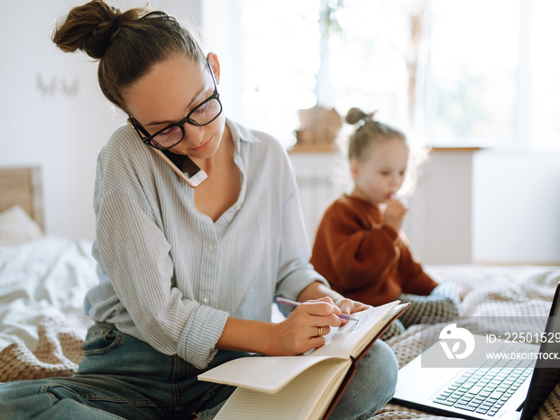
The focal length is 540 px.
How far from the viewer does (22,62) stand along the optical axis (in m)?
2.42

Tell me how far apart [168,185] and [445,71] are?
3031mm

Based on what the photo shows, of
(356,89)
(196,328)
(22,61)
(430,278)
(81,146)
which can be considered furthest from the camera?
(356,89)

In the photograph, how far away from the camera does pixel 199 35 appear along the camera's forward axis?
104cm

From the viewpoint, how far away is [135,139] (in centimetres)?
95

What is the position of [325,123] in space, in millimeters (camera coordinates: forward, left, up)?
(3020, -253, 484)

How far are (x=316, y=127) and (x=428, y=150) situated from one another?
0.64 metres

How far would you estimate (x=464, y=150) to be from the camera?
2.85 m

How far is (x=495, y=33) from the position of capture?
3.53m

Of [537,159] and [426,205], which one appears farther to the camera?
[537,159]

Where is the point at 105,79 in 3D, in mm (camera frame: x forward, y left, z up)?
(892, 291, 217)

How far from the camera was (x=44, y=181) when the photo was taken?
260 centimetres

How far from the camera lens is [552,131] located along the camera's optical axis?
3.60 metres

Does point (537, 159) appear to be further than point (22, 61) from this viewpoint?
Yes

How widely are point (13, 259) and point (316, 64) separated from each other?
2130mm

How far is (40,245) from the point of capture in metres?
2.03

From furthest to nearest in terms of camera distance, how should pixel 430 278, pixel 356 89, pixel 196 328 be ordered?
1. pixel 356 89
2. pixel 430 278
3. pixel 196 328

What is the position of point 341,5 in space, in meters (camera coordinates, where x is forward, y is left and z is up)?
(2.99, -0.34, 1.14)

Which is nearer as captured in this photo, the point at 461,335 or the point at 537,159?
the point at 461,335

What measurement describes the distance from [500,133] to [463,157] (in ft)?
3.11

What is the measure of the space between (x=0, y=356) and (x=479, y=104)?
332 cm

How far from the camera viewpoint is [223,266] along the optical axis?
99 cm

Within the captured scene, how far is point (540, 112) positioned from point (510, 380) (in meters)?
3.15
